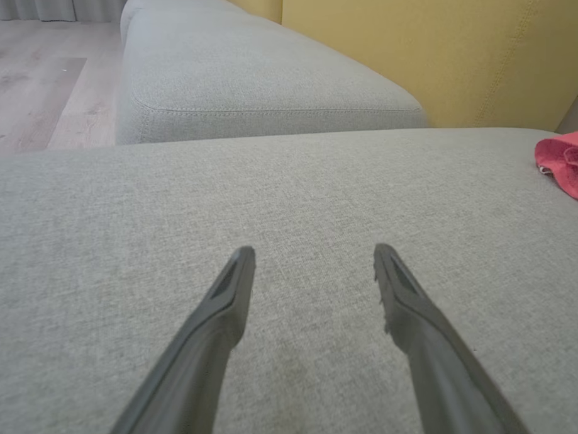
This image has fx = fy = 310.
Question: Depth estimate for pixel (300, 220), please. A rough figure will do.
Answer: 18 cm

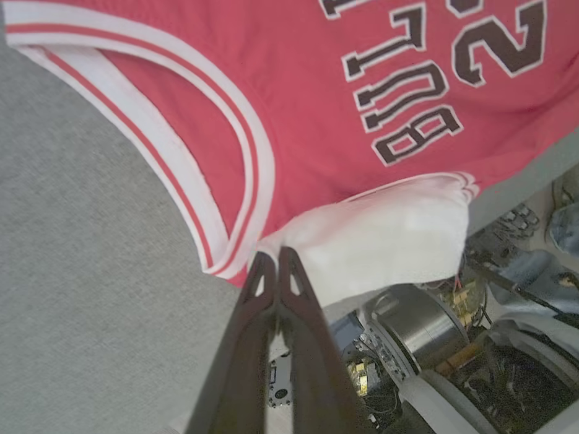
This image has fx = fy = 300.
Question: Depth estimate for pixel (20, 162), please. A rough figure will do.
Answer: 15 cm

